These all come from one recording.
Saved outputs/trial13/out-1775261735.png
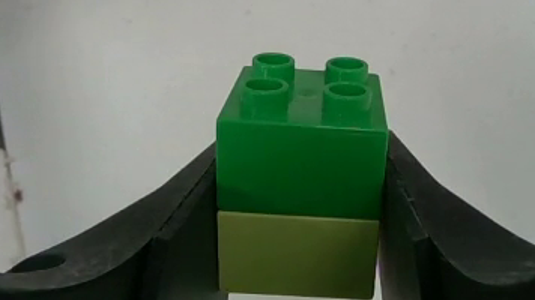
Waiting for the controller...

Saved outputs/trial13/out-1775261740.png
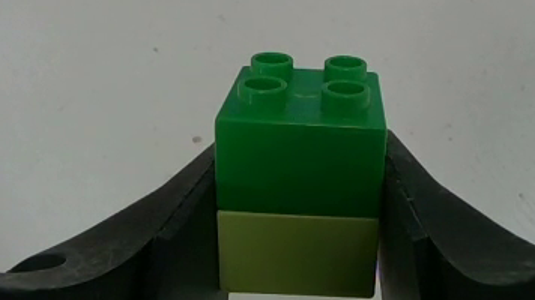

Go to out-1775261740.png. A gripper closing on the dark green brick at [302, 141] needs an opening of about 3.1 cm.
